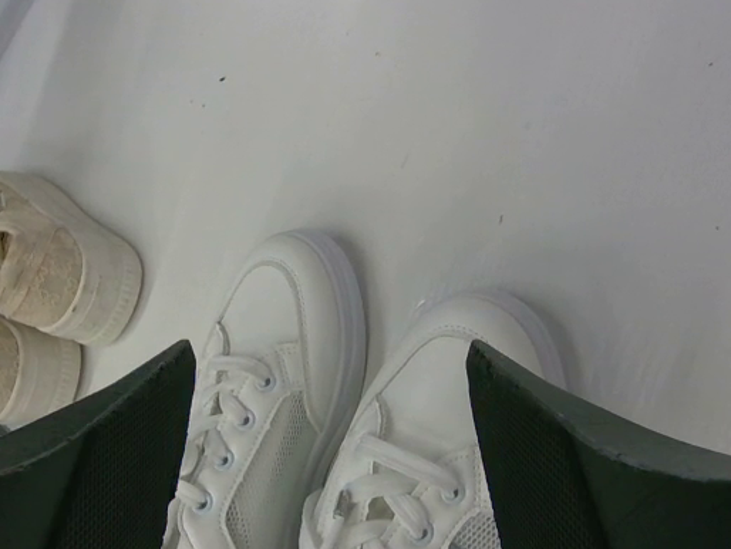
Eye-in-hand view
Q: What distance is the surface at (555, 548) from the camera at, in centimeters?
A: 9.1
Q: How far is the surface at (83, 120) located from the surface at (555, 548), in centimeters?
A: 49.9
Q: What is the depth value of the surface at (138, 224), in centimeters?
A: 40.5
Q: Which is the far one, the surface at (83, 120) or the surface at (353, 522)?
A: surface at (83, 120)
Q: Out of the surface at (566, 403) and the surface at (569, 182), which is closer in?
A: surface at (566, 403)
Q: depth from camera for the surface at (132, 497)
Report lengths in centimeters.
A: 10.2
